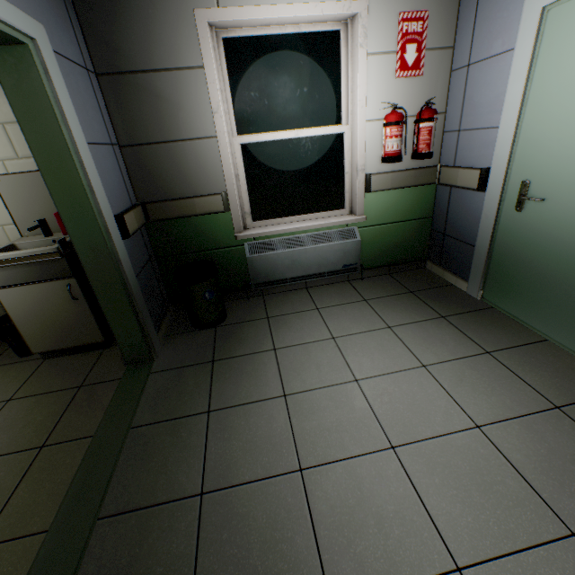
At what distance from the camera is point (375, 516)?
1.26 metres

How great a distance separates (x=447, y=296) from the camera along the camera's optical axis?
283cm

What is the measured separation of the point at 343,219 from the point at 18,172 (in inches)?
113

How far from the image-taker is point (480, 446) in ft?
4.89

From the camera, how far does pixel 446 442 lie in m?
1.52

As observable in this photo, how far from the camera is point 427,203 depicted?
10.3ft

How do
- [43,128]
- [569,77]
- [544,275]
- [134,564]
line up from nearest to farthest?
[134,564] < [43,128] < [569,77] < [544,275]

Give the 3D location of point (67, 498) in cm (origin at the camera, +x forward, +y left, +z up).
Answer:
(143, 110, -105)

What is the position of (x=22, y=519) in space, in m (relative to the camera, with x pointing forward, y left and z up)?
(1.39, 1.29, -1.12)

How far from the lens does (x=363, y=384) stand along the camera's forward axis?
1938mm

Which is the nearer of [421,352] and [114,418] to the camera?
[114,418]

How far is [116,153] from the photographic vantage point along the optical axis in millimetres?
2352

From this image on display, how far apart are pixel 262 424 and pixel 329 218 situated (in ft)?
6.97

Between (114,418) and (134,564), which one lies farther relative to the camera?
(114,418)

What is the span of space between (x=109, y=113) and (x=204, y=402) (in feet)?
7.80

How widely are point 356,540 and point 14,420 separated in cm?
227

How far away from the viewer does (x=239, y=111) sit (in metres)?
2.62

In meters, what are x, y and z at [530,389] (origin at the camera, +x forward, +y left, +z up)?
(1.77, -1.49, -0.63)

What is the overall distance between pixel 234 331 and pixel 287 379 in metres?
0.81

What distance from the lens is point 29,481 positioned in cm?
156

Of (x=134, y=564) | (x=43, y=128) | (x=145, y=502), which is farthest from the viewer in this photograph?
(x=43, y=128)

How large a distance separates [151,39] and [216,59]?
1.60 feet

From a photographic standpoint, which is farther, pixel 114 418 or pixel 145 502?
pixel 114 418
